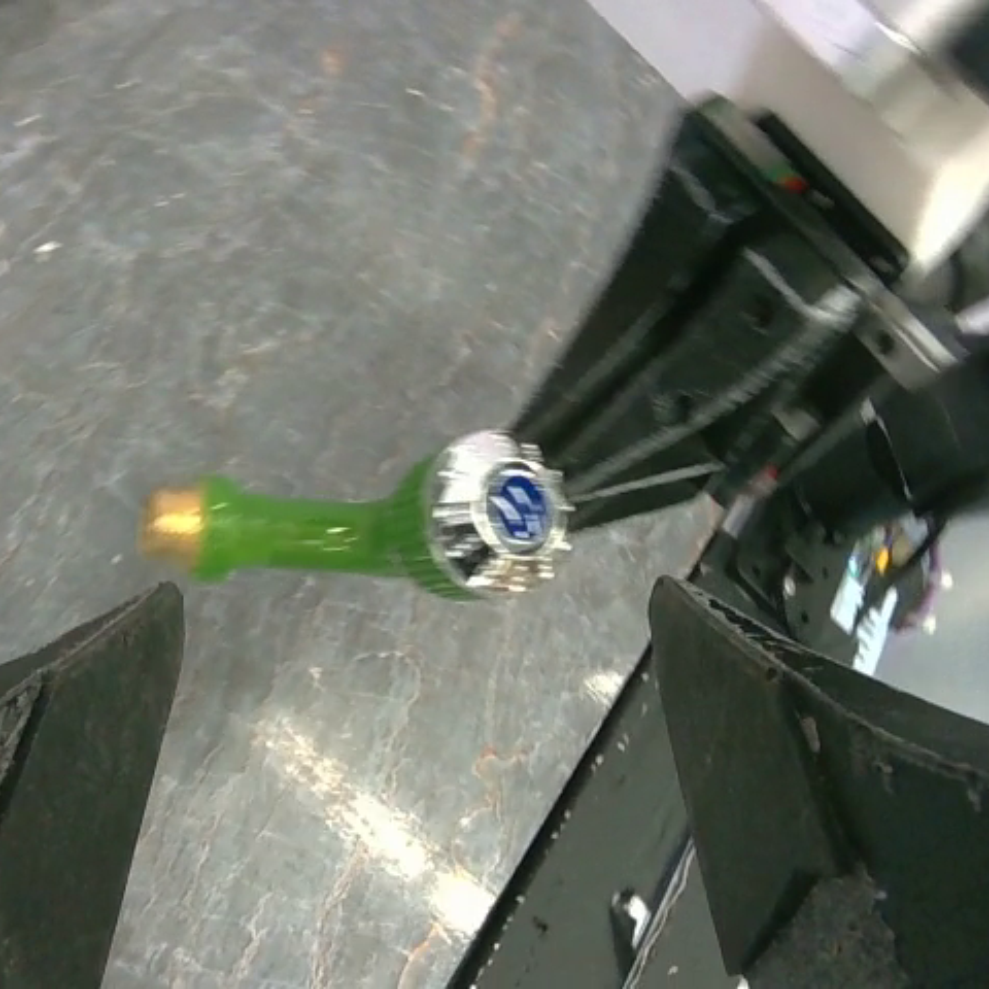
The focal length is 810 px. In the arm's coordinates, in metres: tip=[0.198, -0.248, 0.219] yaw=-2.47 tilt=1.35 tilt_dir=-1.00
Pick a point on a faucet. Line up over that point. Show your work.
Faucet: at (376, 526)
Going straight down, the gripper lands at: (218, 752)
Gap right in the image ≈ 0.007 m
Gap up in the image ≈ 0.034 m
Image right, in the arm's axes = (cos(yaw), sin(yaw)) = (cos(-2.47), sin(-2.47)) = (-0.783, -0.622)
Image up, in the arm's axes = (-sin(yaw), cos(yaw)) = (0.622, -0.783)
Move = gap right × image right + gap up × image up = 0.007 × (-0.783, -0.622) + 0.034 × (0.622, -0.783) = (0.016, -0.031) m
New position = tip + move = (0.198, -0.248) + (0.016, -0.031) = (0.214, -0.279) m
Distance to move = √(0.016² + (-0.031)²) = 0.035 m
Lined up to begin with (within 0.02 m)? 0.035 ≥ 0.02, so no
